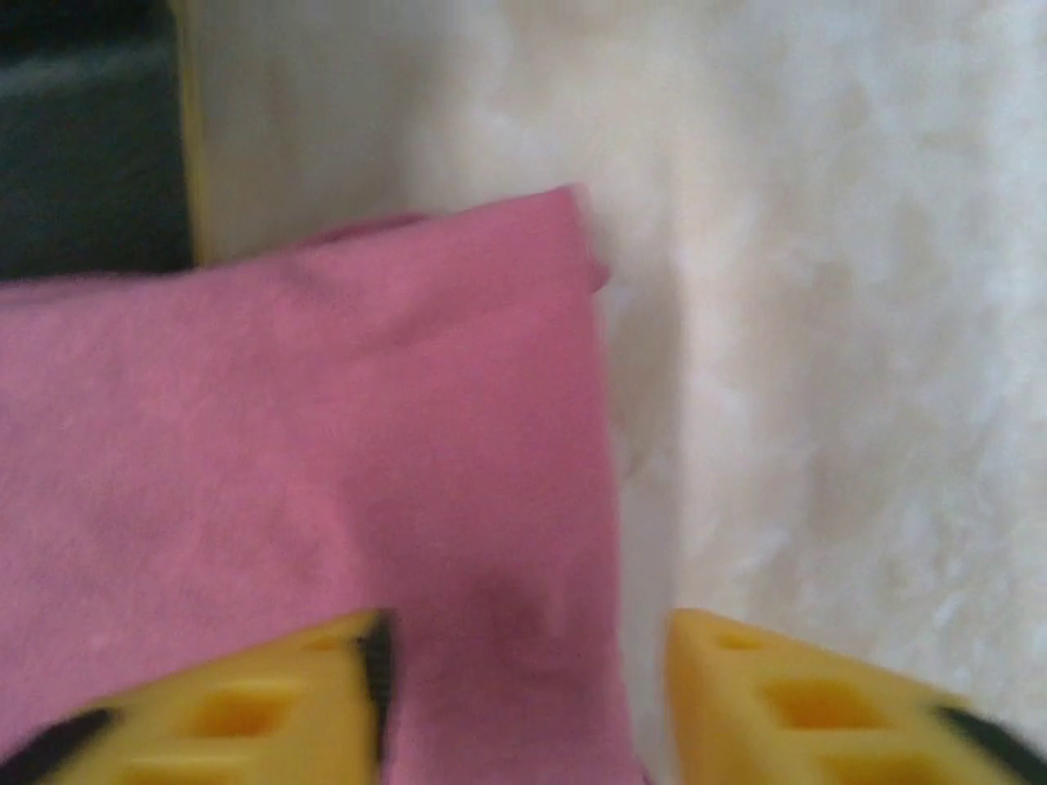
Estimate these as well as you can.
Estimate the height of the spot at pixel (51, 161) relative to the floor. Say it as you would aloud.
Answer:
Six centimetres
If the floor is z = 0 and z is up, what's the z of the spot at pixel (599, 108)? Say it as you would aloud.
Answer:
Zero centimetres
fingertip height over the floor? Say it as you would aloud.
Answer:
Seven centimetres
